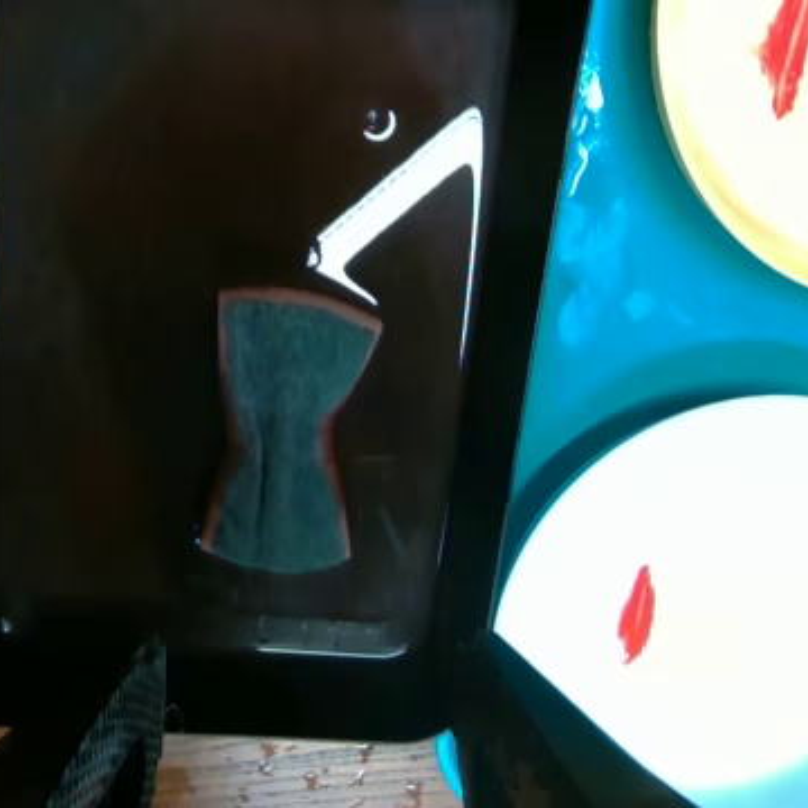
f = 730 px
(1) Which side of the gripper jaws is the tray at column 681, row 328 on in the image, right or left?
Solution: Right
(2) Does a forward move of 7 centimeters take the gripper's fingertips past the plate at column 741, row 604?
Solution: Nope
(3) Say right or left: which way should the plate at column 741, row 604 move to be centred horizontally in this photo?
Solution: Left
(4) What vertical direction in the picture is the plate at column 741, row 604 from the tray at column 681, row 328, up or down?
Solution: Down
